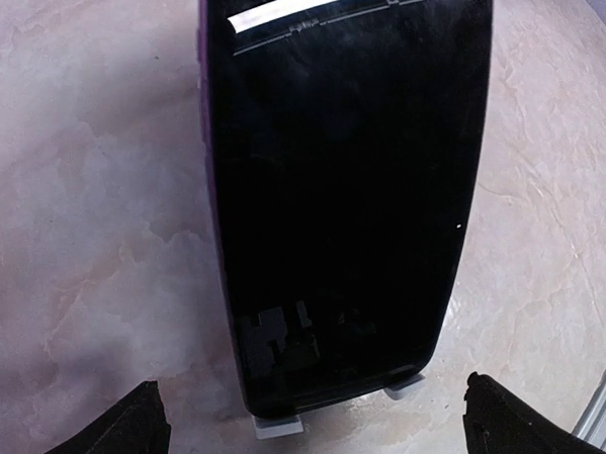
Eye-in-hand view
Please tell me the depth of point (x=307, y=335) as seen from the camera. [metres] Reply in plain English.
0.096 metres, roughly.
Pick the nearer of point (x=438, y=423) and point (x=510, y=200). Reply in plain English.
The nearer one is point (x=438, y=423).
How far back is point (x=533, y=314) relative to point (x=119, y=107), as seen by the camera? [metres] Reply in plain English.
Close to 0.026 metres.
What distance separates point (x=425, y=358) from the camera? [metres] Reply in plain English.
0.117 metres from the camera.
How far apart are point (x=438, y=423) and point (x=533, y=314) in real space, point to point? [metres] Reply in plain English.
roughly 0.081 metres
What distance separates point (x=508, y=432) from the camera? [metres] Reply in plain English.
0.070 metres.
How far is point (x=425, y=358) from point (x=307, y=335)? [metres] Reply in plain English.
That's roughly 0.051 metres.
